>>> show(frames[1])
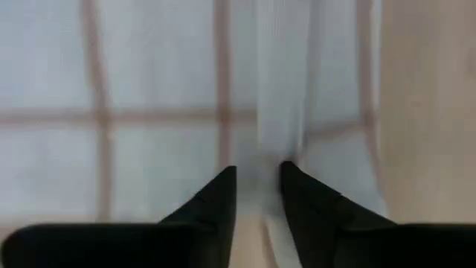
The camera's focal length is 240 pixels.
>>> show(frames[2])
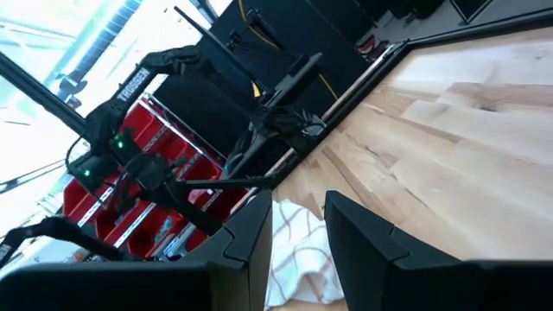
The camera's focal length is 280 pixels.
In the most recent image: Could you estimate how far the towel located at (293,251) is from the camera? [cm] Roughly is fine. 47cm from the camera.
